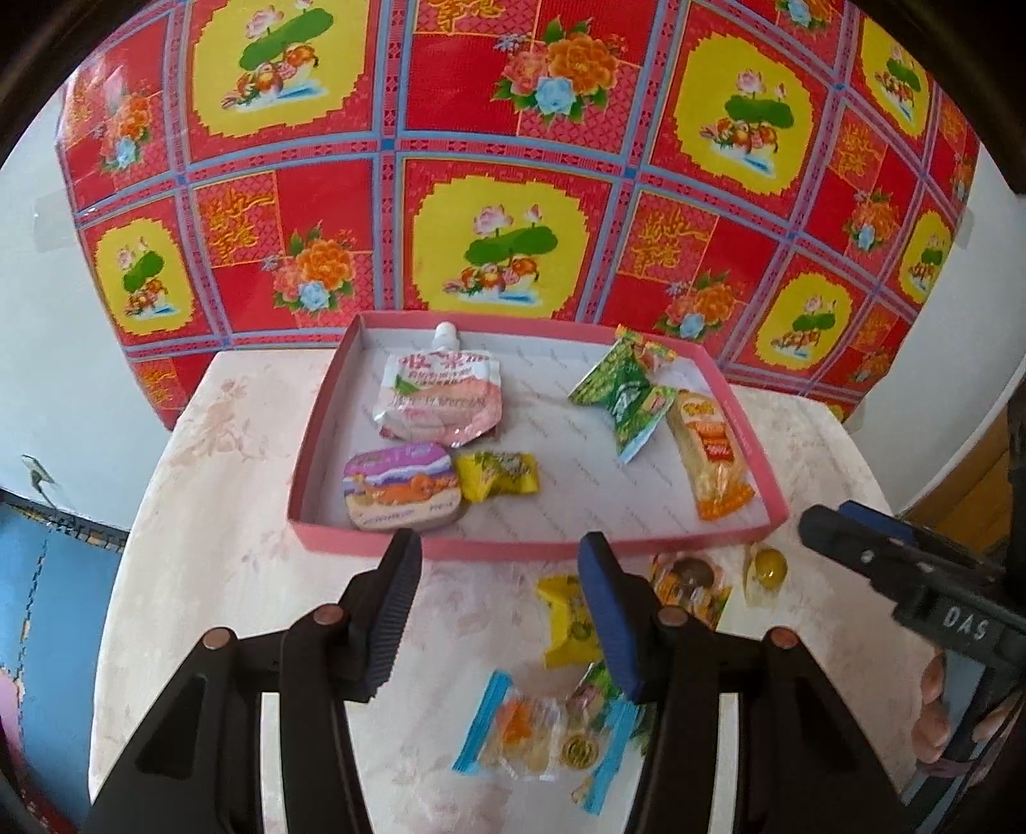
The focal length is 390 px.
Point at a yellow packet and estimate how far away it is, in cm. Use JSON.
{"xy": [486, 473], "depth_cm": 20.0}
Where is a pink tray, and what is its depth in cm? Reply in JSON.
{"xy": [642, 502], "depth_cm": 22.1}
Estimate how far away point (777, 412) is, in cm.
30.3
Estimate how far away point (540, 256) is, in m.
0.24
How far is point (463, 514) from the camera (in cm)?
20.3
